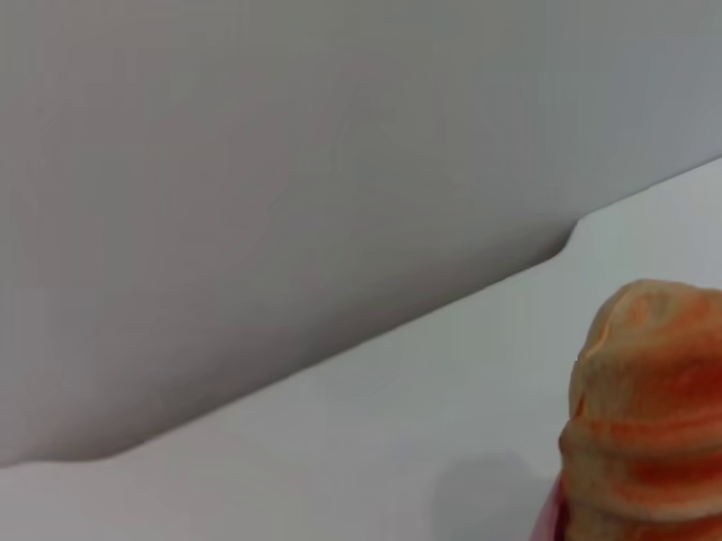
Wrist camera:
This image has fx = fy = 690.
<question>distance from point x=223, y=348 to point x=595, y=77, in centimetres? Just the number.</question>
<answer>28.3</answer>
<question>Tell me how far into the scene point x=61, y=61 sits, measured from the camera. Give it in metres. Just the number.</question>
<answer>0.269</answer>
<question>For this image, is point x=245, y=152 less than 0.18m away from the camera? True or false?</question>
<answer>false</answer>
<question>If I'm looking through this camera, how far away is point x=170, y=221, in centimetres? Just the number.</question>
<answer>33.5</answer>
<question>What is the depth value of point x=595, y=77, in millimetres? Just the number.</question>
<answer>432</answer>
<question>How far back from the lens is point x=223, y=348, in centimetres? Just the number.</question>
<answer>40.1</answer>
